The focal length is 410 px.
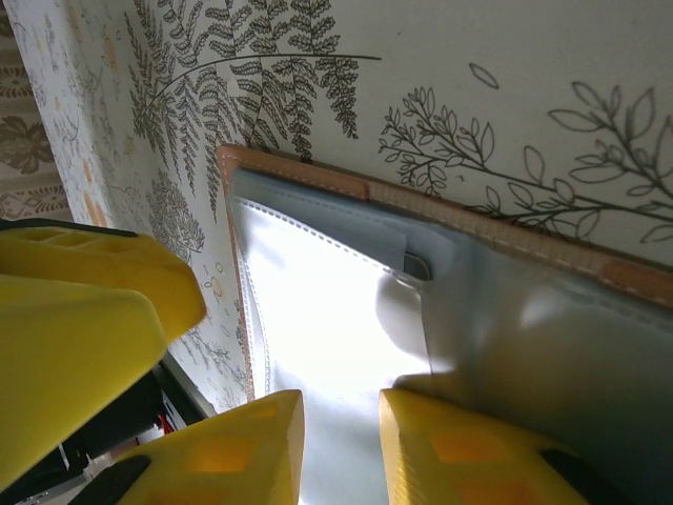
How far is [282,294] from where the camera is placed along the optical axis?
115 millimetres

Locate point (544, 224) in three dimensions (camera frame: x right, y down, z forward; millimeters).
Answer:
(30, -4, 60)

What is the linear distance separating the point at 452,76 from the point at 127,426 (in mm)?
360

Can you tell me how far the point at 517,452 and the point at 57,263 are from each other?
0.382 feet

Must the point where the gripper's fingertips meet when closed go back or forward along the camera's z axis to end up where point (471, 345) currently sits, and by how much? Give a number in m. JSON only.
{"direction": "back", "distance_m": 0.019}

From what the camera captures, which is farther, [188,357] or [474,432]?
[188,357]

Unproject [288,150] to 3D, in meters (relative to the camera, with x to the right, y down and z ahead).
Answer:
(-0.013, -0.026, 0.104)

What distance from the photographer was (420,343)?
0.271 ft

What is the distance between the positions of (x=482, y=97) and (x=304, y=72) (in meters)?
0.04

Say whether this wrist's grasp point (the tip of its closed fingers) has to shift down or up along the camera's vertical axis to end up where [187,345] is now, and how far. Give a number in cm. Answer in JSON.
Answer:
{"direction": "down", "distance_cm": 2.1}

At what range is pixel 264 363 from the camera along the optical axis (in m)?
0.14

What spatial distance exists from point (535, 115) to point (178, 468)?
7.2 cm

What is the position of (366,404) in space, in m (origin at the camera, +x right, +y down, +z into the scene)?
(0.007, 0.039, 0.104)

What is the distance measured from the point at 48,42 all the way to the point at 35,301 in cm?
30.3

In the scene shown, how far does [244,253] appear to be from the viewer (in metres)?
0.12

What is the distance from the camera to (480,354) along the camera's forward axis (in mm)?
74

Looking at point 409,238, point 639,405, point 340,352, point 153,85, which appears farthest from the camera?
point 153,85

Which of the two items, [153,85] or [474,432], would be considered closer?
[474,432]

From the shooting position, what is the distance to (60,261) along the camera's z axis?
0.11 meters

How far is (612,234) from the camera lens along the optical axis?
0.05 meters

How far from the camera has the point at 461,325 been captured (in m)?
0.07

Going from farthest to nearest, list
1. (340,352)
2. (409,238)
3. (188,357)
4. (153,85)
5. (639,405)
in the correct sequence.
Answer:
(188,357)
(153,85)
(340,352)
(409,238)
(639,405)

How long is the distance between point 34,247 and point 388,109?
0.10m

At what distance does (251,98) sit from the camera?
110 millimetres

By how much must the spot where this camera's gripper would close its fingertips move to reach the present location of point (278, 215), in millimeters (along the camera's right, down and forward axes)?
(-17, -45, 12)

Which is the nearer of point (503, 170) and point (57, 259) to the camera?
point (503, 170)

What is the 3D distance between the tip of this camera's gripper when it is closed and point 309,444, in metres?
0.05
